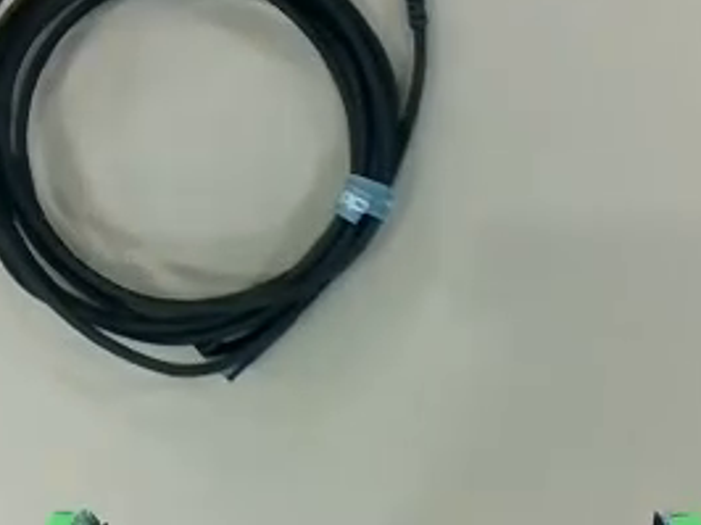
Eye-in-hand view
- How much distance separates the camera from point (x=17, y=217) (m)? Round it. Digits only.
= 0.31
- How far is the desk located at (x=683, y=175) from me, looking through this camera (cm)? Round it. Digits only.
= 32
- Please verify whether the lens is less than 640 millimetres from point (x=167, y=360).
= yep
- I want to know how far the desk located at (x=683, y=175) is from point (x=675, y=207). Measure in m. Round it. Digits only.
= 0.01
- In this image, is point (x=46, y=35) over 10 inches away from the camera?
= yep
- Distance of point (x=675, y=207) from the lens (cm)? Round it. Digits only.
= 32
